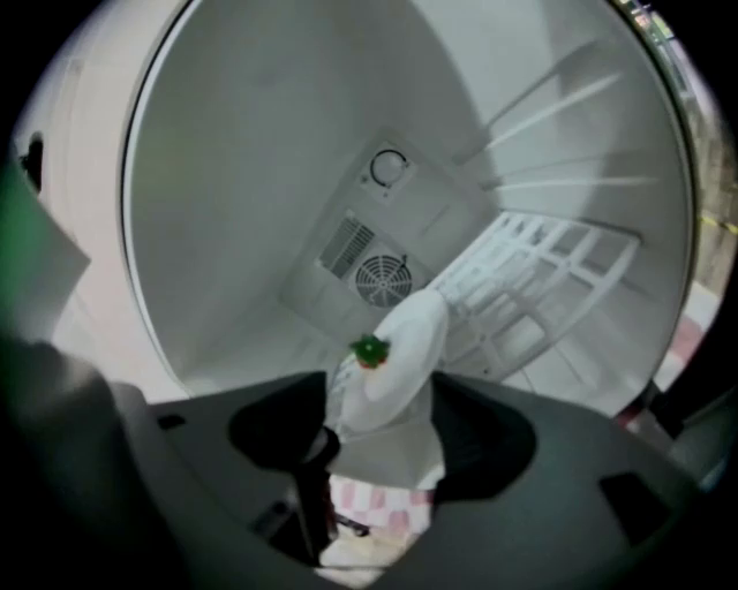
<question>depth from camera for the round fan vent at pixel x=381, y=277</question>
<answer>23.9 cm</answer>
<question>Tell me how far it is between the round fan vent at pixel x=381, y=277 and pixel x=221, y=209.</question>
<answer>19.2 cm</answer>
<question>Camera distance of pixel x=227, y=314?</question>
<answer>17.3 cm</answer>
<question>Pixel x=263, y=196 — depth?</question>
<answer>11.2 cm</answer>
